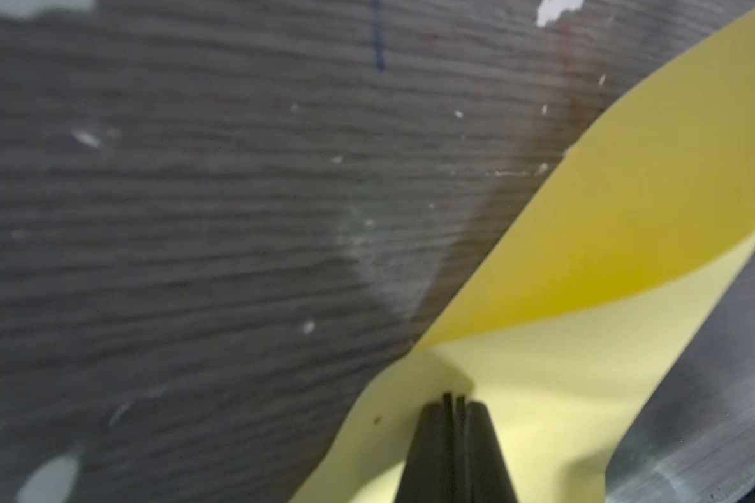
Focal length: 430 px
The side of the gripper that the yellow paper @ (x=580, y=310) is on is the right.
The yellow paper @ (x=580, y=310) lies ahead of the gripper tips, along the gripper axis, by 1.4 centimeters.
